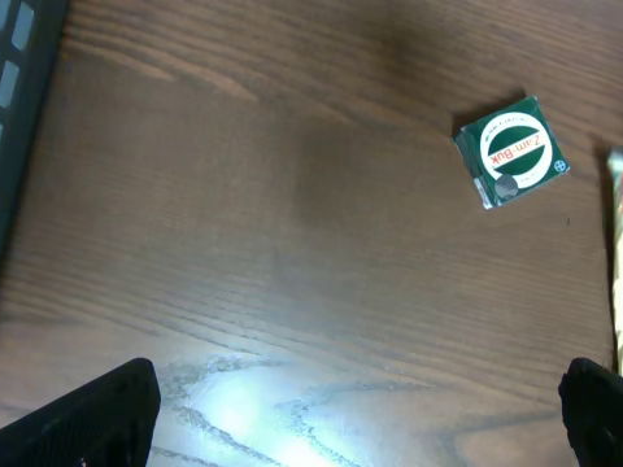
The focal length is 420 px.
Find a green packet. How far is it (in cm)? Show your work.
Pixel: (513, 157)
Endpoints: (470, 171), (551, 132)
Size in pixels = sqrt((551 - 470)^2 + (171 - 132)^2) = 90 px
Actual size ≈ 6.5 cm
Distance from the camera = focal length * actual size / size in pixels = 420 * 6.5 / 90 = 30.3 cm
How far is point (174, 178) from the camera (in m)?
0.301
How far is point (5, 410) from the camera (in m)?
0.280
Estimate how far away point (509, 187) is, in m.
0.303
